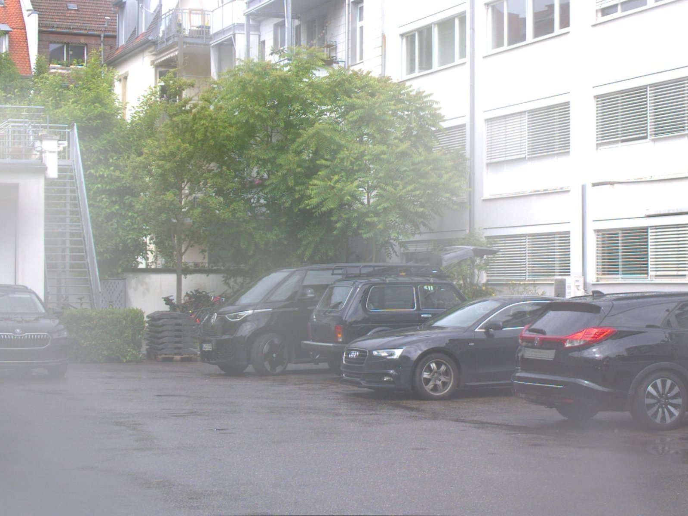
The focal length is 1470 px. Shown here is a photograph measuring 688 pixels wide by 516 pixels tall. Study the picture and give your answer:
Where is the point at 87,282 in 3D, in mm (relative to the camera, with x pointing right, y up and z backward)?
(-7203, -692, -41233)

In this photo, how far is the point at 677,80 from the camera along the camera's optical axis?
104ft

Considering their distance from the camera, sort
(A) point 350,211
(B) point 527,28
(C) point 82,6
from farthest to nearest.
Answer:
1. (C) point 82,6
2. (B) point 527,28
3. (A) point 350,211

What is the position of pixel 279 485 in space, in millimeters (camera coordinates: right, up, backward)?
(-497, -1742, -11374)

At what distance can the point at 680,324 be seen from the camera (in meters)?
15.6

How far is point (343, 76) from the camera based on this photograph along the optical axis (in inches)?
1840

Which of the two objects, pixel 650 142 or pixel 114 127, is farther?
pixel 114 127

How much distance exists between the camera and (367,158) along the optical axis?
120 ft

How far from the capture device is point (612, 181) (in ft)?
112

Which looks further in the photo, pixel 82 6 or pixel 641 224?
pixel 82 6

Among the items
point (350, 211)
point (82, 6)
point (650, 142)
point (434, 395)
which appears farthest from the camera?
point (82, 6)

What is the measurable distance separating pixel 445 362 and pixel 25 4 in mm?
59588

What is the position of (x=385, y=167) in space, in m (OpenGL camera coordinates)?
(1.03, 2.23, -36.73)

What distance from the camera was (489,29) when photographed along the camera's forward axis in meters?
39.4

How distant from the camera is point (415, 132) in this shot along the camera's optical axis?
38.6 meters

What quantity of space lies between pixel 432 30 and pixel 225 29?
61.8 feet

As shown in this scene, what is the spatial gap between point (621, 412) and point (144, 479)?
18.7 ft

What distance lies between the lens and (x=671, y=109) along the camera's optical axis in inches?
1263

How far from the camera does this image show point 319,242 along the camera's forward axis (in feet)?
123

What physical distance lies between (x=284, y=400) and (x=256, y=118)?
18803 mm

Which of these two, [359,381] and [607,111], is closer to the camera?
[359,381]

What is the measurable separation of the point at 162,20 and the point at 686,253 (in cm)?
3455

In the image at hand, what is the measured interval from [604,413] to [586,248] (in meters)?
19.8
